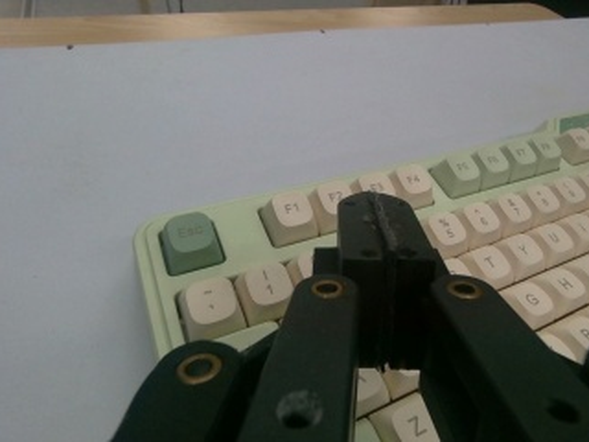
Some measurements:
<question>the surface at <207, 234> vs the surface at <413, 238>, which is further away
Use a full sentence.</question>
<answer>Comparing the surface at <413, 238> and the surface at <207, 234>, the more distant object is the surface at <207, 234>.</answer>
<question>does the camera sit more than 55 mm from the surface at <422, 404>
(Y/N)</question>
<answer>Y</answer>
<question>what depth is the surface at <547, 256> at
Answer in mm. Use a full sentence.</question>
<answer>The photo places the surface at <547, 256> at a depth of 157 mm.</answer>
